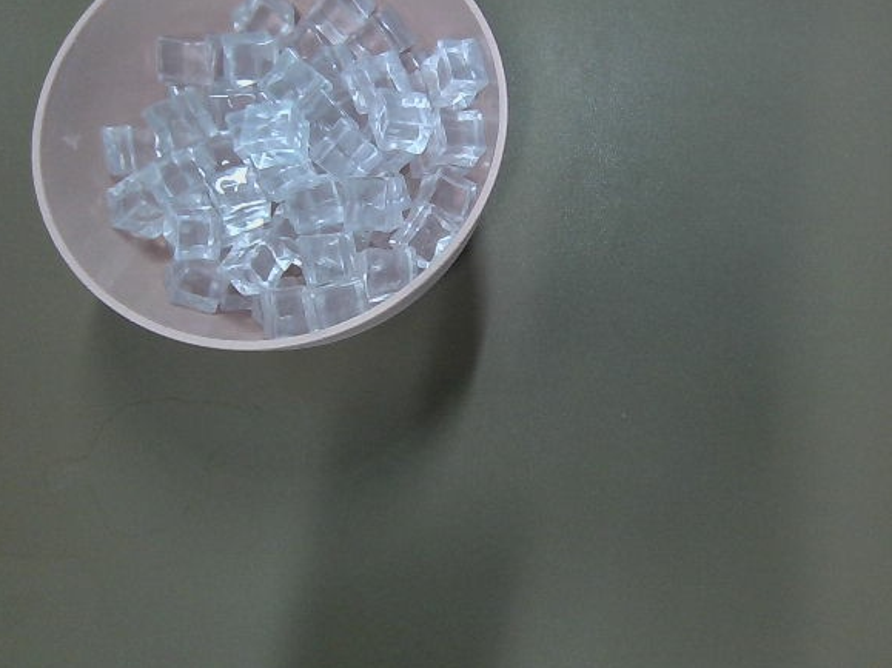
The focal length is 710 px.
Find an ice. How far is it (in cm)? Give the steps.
Position in the image: (185, 59)
Opposite edges: (157, 61), (214, 61)
Size in the image = 214 - 157 = 57 px
Real size ≈ 2.6 cm
Depth = focal length · real size / size in the image = 710 · 2.6 / 57 = 32.4 cm
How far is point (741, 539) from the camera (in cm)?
34.1
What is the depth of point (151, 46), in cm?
34.0
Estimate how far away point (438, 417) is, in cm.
36.0
